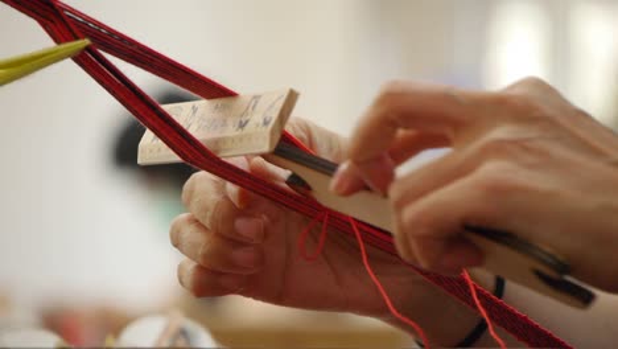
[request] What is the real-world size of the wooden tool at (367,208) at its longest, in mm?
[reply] 200 mm
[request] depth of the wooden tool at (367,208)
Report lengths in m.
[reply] 0.564 m
